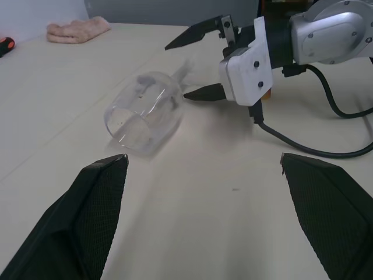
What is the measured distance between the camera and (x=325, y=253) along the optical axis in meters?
0.071

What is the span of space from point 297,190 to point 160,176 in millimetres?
167

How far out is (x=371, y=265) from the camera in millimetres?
56

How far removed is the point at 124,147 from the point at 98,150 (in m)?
0.032

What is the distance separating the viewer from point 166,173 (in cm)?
24.2

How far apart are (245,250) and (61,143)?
0.787 feet

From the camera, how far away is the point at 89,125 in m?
0.310

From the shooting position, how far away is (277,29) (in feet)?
0.743

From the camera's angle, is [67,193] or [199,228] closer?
[67,193]

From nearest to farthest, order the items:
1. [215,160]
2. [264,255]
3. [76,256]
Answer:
[76,256]
[264,255]
[215,160]

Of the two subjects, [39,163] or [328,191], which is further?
[39,163]

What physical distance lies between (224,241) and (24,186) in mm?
203

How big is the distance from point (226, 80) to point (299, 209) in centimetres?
14.3

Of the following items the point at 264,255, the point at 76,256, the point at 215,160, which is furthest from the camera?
the point at 215,160

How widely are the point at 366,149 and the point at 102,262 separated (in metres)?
0.274

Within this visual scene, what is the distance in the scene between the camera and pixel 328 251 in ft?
0.230

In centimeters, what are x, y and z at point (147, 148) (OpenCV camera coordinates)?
(-4.4, 0.8, 26.3)

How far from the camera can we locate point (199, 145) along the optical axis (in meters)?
0.271

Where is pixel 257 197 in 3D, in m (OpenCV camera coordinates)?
(0.067, 0.052, 0.213)

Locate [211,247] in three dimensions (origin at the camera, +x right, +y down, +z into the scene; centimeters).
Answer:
(2.1, 8.4, 18.1)

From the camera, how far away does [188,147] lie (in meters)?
0.269

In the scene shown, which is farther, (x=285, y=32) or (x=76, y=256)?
(x=285, y=32)

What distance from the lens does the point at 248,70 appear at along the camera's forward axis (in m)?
0.199
